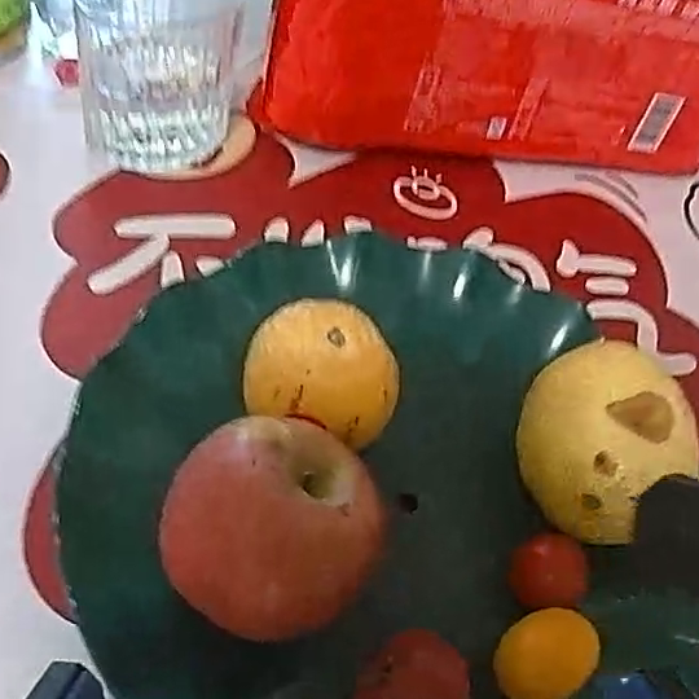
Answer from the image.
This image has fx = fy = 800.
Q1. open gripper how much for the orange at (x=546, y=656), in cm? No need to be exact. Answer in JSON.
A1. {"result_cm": 4}

